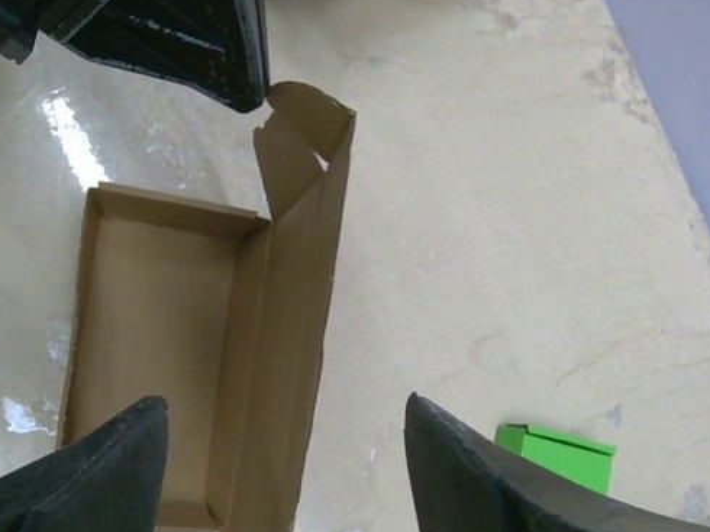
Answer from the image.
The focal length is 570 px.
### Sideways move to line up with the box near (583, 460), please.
21.5 centimetres to the right

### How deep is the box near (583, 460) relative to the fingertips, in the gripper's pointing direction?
approximately 11.4 centimetres

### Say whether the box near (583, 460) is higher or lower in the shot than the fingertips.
lower

